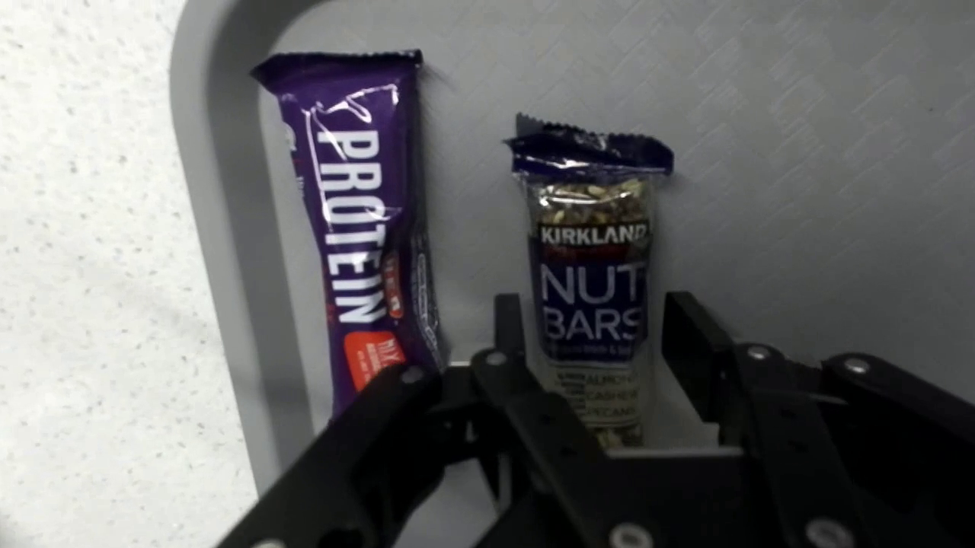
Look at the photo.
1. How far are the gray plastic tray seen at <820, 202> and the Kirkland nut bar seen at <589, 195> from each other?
2.8in
